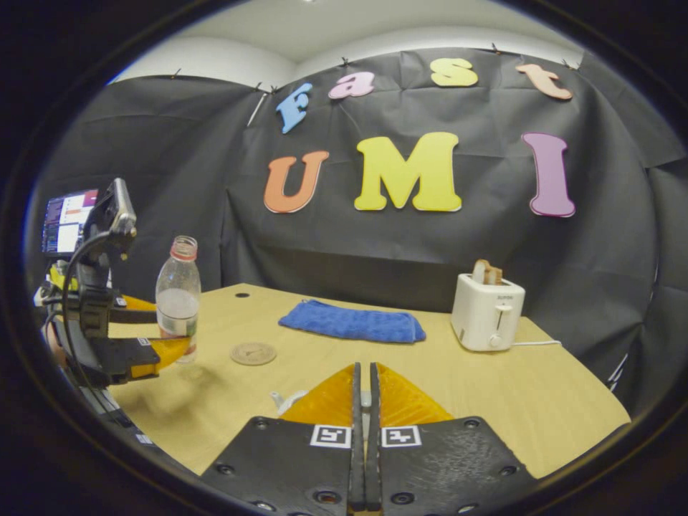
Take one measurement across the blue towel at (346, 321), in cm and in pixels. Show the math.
Physical size ≈ 35.8 cm
Edges: (288, 313), (424, 332)
Size in pixels = √((424 - 288)² + (332 - 313)²) = 137 px
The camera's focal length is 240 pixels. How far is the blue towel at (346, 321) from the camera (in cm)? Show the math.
Depth = focal length × physical size / size in pixels = 240 × 35.8 / 137 = 62.7 cm
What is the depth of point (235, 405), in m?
0.244
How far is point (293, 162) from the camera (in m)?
0.974
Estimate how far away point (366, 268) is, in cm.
84.3
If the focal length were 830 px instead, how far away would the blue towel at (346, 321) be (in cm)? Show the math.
Depth = focal length × physical size / size in pixels = 830 × 35.8 / 137 = 216.9 cm
